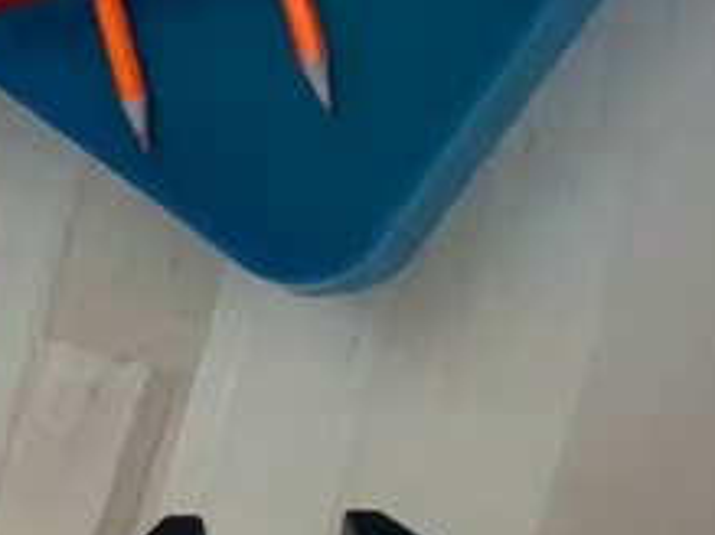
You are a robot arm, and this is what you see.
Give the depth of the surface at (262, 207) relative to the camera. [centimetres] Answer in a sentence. From where the picture was taken, the surface at (262, 207) is about 28.3 cm away.
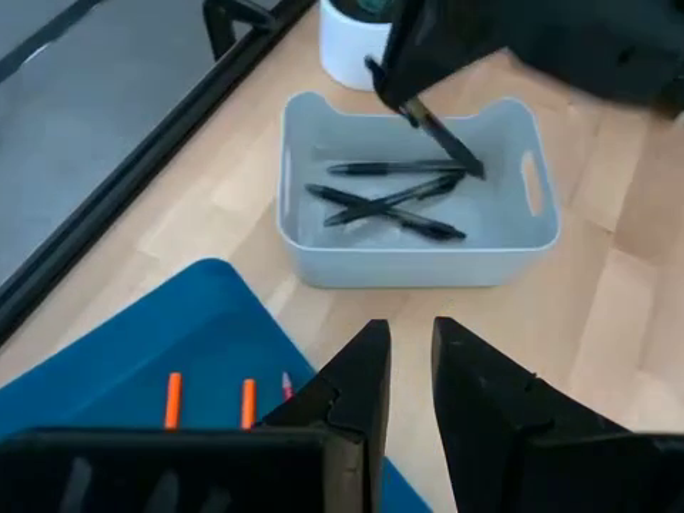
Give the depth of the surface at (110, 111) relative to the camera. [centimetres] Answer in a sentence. From where the picture was taken, the surface at (110, 111) is about 156.0 cm away.
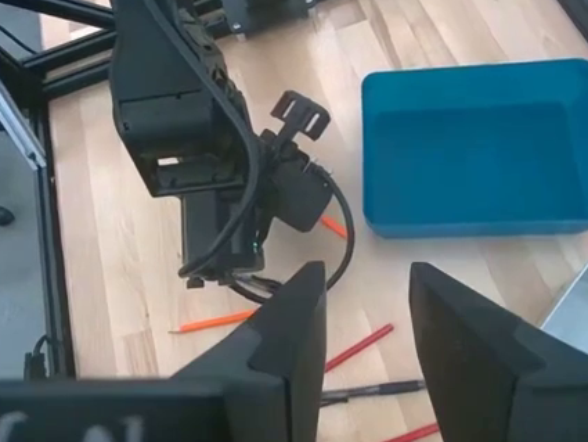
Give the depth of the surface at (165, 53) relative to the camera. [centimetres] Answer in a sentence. From where the picture was taken, the surface at (165, 53) is about 28.0 cm away.
